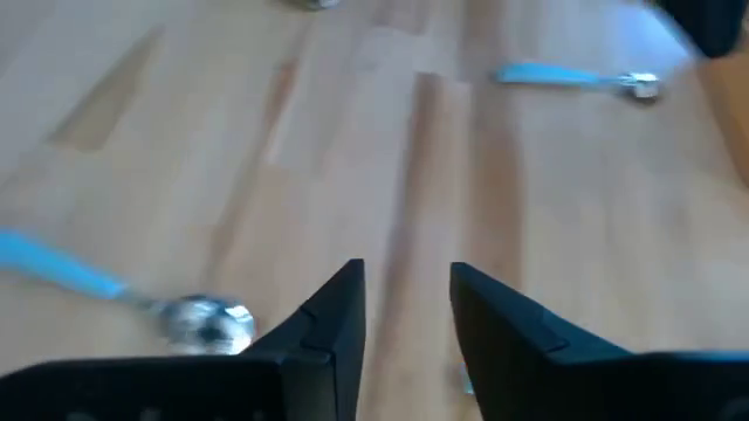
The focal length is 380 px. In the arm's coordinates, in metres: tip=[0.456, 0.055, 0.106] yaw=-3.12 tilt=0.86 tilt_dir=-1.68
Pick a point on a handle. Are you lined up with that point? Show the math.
Handle: at (27, 256)
Spot straight below the gripper: (369, 339)
Gap right in the picture ≈ -0.177 m
Gap up in the picture ≈ 0.033 m
Picture right, in the arm's axes = (cos(yaw), sin(yaw)) = (cos(-3.12), sin(-3.12)) = (-1.000, -0.022)
Picture up, in the arm's axes = (-sin(yaw), cos(yaw)) = (0.022, -1.000)
Move = gap right × picture right + gap up × picture up = -0.177 × (-1.000, -0.022) + 0.033 × (0.022, -1.000) = (0.178, -0.029) m
New position = tip + move = (0.456, 0.055) + (0.178, -0.029) = (0.634, 0.026) m
Distance to move = √(0.178² + (-0.029)²) = 0.180 m
Lined up (within 0.02 m)? 0.180 ≥ 0.02, so no
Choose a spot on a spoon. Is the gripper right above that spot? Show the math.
Spoon: at (638, 85)
Spot straight below the gripper: (369, 339)
Gap right in the picture ≈ 0.233 m
Gap up in the picture ≈ 0.219 m
Picture right, in the arm's axes = (cos(yaw), sin(yaw)) = (cos(-3.12), sin(-3.12)) = (-1.000, -0.022)
Picture up, in the arm's axes = (-sin(yaw), cos(yaw)) = (0.022, -1.000)
Move = gap right × picture right + gap up × picture up = 0.233 × (-1.000, -0.022) + 0.219 × (0.022, -1.000) = (-0.228, -0.224) m
New position = tip + move = (0.456, 0.055) + (-0.228, -0.224) = (0.228, -0.169) m
Distance to move = √((-0.228)² + (-0.224)²) = 0.320 m
Lined up (within 0.02 m)? 0.320 ≥ 0.02, so no
